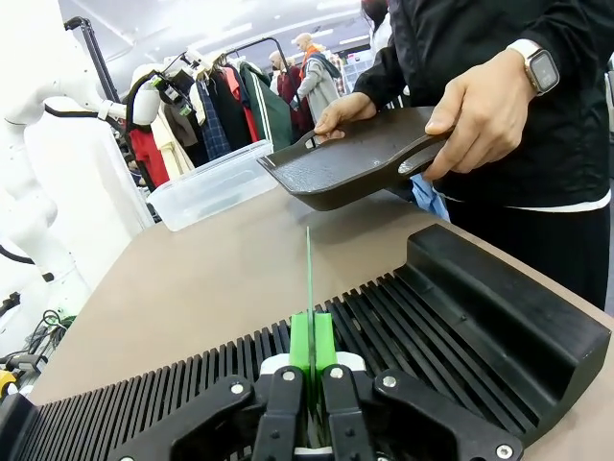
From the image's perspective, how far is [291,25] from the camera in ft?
17.934

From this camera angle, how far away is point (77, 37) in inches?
68.30

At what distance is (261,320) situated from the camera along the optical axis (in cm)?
32.1

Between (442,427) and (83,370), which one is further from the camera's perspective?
(83,370)

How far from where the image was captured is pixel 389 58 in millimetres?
600

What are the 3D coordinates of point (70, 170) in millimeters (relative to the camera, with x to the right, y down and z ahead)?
(-1374, -394, 1655)

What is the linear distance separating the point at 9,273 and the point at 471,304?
1.687 m

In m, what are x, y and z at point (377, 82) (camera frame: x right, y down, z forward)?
(0.133, -0.297, 0.605)

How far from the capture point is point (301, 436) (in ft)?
0.277

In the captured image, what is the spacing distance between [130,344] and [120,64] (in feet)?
15.838

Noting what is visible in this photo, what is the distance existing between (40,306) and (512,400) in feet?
5.475

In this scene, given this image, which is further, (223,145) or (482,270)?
(223,145)

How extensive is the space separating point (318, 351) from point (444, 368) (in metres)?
0.096

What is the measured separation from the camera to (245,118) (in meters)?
1.836

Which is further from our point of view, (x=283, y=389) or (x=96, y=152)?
(x=96, y=152)

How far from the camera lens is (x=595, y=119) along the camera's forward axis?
0.290 meters

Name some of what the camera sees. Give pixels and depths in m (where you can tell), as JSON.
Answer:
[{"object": "PCB", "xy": [310, 279]}, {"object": "rack", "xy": [452, 327], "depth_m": 0.201}]

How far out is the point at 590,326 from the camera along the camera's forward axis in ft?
0.407
